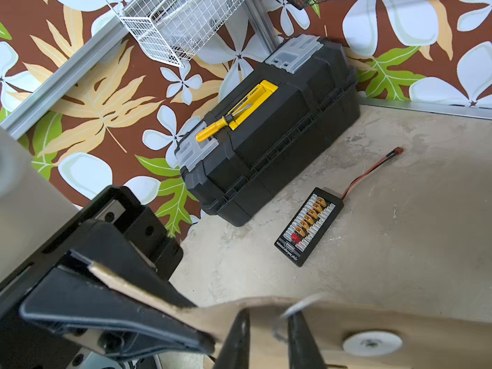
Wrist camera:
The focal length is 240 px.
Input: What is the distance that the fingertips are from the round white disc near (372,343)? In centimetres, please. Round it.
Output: 5
